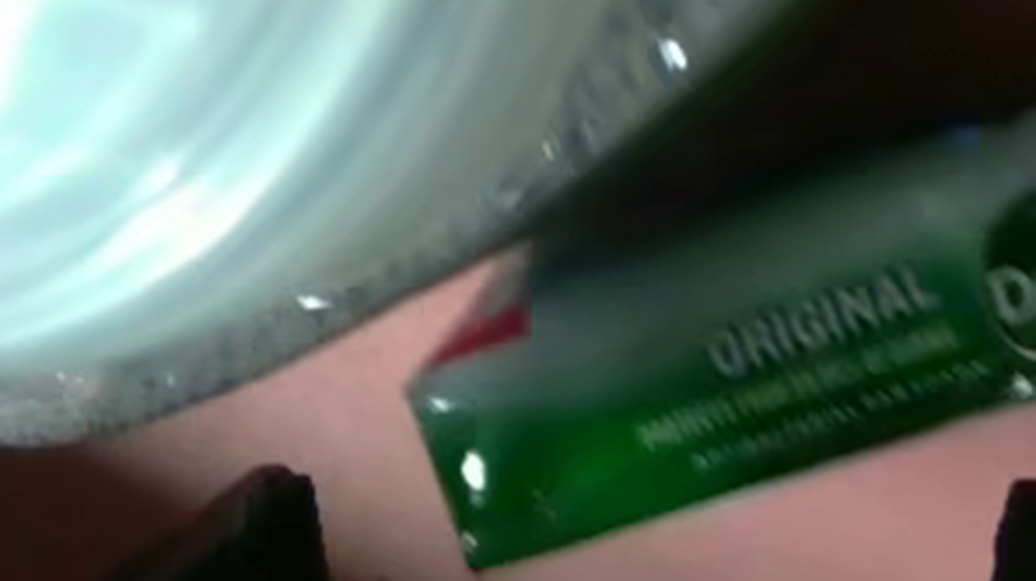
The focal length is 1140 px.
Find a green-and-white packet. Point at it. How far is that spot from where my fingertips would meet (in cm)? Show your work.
Where the fingertips would meet: pixel (631, 545), depth ≈ 9.5 cm
Green-and-white packet: pixel (1006, 260), depth ≈ 9.7 cm
Ahead = object depth − fingertip depth = 9.7 − 9.5 = 0.2 cm
Right of the fingertips ≈ 3.2 cm
Down from the fingertips ≈ -2.3 cm
Total distance = √(ahead² + right² + down²) = √(0.2² + 3.2² + (-2.3)²) = 3.9 cm
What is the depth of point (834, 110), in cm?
15.4
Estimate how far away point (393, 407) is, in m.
0.17
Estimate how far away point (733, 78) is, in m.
0.15
